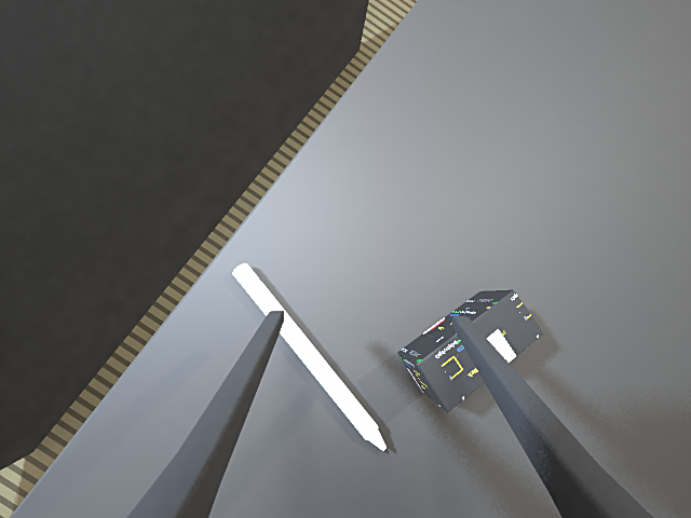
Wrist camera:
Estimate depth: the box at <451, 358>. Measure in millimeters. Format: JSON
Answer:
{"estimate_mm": 138}
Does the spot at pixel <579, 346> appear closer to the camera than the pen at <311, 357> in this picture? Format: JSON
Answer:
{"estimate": false}
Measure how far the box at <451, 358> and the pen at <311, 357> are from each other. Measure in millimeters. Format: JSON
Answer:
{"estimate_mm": 76}
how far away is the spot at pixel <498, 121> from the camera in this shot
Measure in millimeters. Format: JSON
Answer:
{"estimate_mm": 203}
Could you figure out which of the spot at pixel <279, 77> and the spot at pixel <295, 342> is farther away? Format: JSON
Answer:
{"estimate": "spot at pixel <279, 77>"}
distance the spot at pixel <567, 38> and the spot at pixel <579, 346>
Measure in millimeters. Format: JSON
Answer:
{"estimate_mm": 253}
